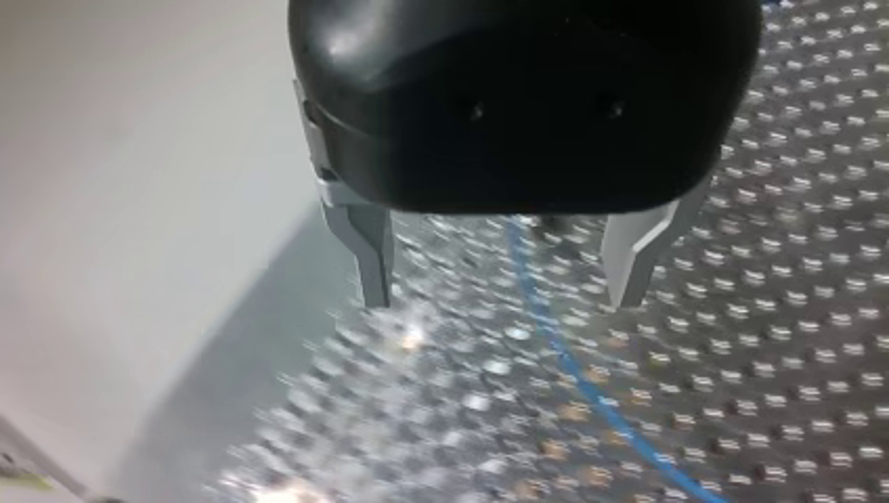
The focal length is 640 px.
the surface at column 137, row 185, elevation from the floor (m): 0.000
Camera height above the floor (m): 0.292
